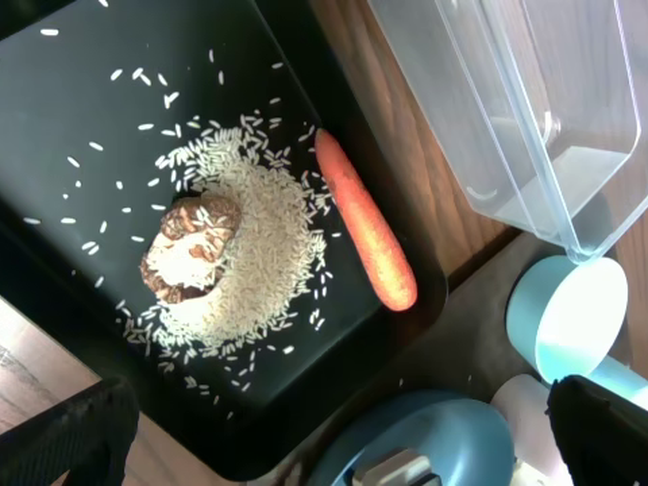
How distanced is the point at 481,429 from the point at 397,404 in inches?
3.72

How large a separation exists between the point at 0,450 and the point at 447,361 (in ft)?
1.160

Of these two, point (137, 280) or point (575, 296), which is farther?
point (575, 296)

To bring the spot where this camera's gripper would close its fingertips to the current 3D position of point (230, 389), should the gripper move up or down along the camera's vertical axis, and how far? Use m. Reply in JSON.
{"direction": "down", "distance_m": 0.063}

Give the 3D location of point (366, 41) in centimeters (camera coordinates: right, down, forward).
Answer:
(2.6, -12.4, 26.7)

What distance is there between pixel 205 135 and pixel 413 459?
217 mm

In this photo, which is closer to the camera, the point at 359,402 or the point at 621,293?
the point at 359,402

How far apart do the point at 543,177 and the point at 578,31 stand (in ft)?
0.450

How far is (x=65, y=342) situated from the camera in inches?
8.19

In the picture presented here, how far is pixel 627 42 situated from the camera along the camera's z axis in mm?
270

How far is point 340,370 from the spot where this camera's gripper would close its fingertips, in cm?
22.1

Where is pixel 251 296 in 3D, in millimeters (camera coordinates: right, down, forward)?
(-45, 34, 279)

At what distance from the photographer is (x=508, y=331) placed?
39.4 centimetres

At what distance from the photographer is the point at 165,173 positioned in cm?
24.0

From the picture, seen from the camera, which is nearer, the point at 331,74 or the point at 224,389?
the point at 331,74

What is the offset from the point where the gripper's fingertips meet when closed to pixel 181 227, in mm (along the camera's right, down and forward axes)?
(-77, -42, 133)

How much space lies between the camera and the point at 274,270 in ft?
0.920

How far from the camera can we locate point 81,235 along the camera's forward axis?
9.08 inches

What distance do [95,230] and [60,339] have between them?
2.28 inches

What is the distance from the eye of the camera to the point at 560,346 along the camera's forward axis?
1.337ft

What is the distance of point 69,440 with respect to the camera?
7.4 centimetres

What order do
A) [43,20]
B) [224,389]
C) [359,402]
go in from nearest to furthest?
[43,20] → [224,389] → [359,402]

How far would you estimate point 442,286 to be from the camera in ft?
0.966

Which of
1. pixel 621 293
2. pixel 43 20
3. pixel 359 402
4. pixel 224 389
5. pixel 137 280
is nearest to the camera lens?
pixel 43 20

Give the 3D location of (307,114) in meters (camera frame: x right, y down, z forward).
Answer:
(-0.010, -0.077, 0.263)

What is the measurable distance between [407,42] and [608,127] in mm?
178

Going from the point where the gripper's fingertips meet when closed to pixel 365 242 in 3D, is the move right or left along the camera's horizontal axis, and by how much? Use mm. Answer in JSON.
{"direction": "right", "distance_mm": 23}
